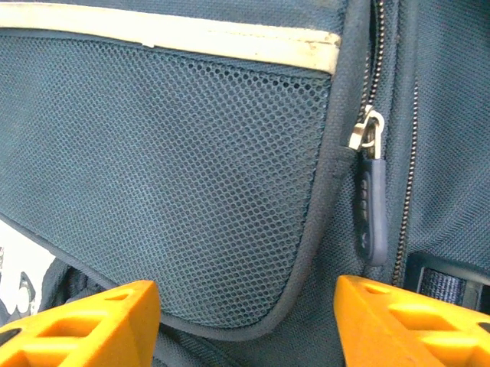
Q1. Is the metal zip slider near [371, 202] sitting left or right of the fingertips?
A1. That's right.

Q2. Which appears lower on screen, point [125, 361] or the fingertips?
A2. In the frame, point [125, 361] appears lower than the fingertips.

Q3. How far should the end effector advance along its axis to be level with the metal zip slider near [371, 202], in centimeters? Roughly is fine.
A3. About 1 cm along the axis.

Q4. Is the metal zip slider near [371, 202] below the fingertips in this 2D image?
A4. No.

